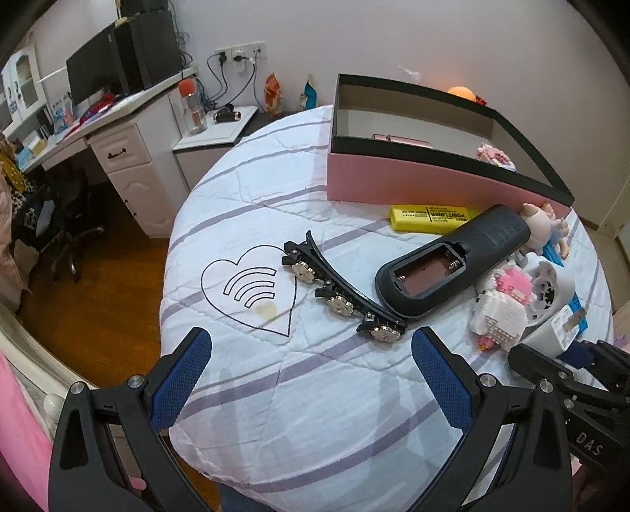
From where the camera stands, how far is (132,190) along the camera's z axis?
0.83 m

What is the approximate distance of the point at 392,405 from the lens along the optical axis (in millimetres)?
109

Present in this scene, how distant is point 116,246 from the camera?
3.697 ft

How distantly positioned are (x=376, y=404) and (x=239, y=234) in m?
0.15

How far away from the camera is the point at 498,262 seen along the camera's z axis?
0.451 ft

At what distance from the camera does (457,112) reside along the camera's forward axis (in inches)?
11.42

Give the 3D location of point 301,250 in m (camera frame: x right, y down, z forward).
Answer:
(-0.005, -0.006, 0.156)

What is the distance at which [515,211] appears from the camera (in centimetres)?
16.9

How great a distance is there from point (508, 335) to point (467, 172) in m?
0.13

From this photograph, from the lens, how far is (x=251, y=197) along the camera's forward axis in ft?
0.66

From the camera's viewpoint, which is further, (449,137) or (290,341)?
(449,137)

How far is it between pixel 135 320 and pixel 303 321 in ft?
3.67

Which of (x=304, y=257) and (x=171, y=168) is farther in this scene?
(x=171, y=168)

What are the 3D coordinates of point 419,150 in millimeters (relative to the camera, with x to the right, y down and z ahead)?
(81, -80, 153)

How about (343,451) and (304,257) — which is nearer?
(343,451)

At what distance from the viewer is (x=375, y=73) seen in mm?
845

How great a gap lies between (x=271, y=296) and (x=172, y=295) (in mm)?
74
